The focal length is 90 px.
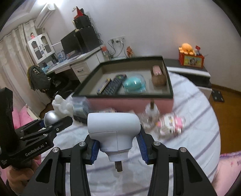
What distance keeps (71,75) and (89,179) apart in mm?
2479

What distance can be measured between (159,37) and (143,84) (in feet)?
3.67

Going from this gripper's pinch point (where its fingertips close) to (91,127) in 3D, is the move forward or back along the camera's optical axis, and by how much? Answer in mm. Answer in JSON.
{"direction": "back", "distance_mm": 47}

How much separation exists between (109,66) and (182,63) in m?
0.98

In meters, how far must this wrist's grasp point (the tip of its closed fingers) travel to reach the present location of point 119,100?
0.09

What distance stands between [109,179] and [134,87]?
0.23 m

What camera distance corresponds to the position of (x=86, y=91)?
327 mm

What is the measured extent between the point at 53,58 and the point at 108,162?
8.825ft

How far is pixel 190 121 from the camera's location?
15.8 cm

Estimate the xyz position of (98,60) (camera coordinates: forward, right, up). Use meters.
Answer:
(1.210, -0.286, 0.612)

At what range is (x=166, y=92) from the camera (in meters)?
0.24

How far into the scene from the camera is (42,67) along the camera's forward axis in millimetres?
1575

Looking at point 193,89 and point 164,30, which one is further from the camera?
point 164,30

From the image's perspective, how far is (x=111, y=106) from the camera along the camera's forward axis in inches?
9.17

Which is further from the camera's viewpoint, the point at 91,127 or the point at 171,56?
the point at 171,56

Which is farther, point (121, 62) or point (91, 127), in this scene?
point (121, 62)

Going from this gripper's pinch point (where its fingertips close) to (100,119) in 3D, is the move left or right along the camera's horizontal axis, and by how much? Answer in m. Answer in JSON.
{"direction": "left", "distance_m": 0.019}

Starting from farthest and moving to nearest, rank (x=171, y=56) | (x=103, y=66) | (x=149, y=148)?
(x=171, y=56) > (x=103, y=66) > (x=149, y=148)

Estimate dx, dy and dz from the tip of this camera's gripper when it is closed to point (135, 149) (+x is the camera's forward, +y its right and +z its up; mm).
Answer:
(33, 31, -53)

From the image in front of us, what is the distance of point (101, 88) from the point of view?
0.30 m

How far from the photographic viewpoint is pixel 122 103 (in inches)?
8.40

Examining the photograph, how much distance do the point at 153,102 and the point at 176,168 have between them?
113 mm

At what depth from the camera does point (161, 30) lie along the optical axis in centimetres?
81.5

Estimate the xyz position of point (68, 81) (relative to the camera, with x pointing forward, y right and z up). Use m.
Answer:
(1.839, -1.121, 0.484)

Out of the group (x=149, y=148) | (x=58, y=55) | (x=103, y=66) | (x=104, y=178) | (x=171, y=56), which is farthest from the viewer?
(x=58, y=55)

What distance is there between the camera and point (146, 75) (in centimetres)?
32.1

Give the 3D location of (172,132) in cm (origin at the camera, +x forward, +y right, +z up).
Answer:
(14.7, 10.0, -5.4)
